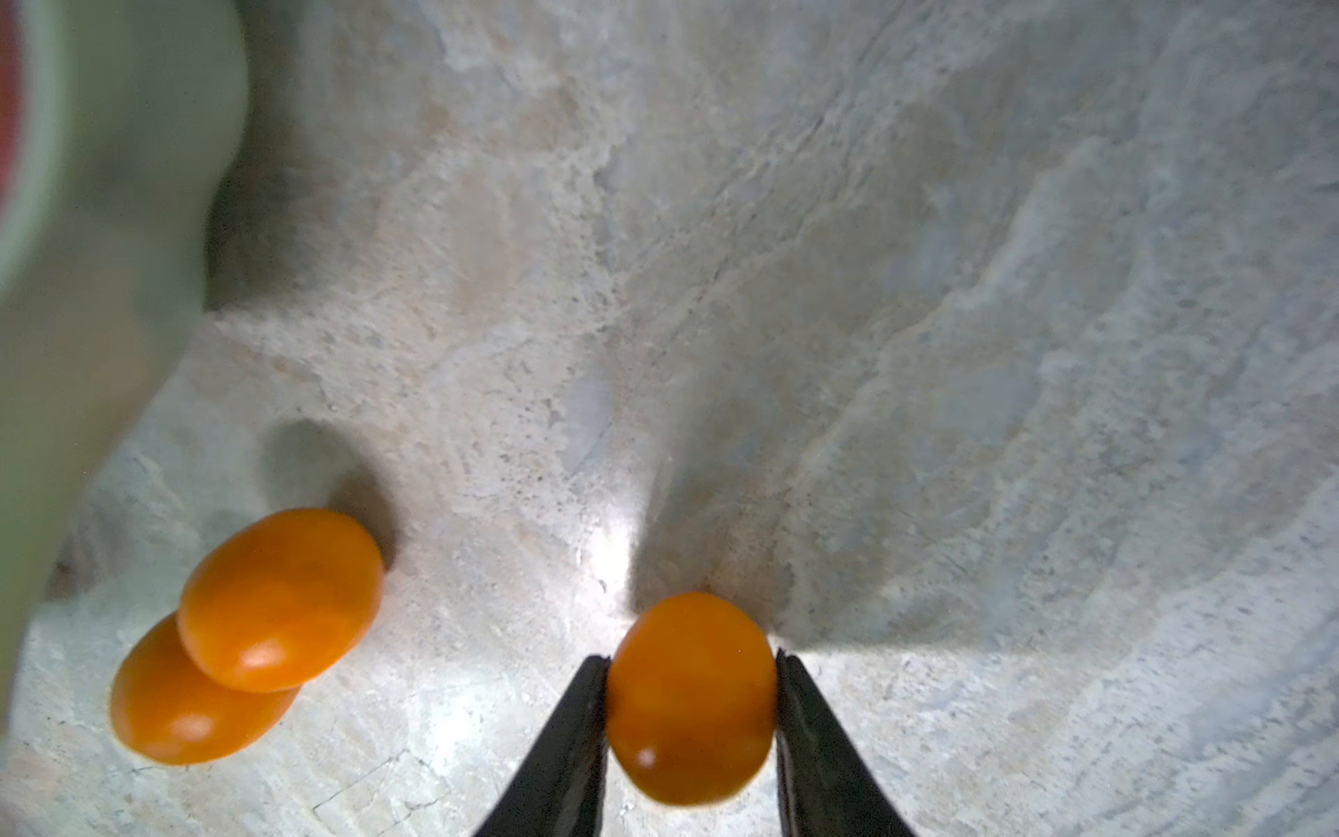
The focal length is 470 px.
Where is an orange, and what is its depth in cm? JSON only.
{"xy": [690, 704], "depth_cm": 7.9}
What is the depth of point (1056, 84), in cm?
6.7
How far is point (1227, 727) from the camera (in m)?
0.092
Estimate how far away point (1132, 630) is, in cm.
8.9
